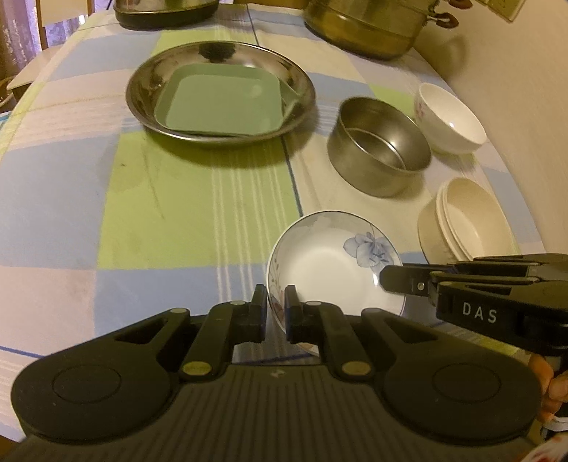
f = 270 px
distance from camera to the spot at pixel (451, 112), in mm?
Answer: Approx. 331 mm.
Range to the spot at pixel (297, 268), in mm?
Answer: Approx. 185 mm.
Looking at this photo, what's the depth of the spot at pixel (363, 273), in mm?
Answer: Approx. 194 mm.
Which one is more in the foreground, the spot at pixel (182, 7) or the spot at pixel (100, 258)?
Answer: The spot at pixel (100, 258).
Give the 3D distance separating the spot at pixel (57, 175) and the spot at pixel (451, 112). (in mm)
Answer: Approx. 518 mm.
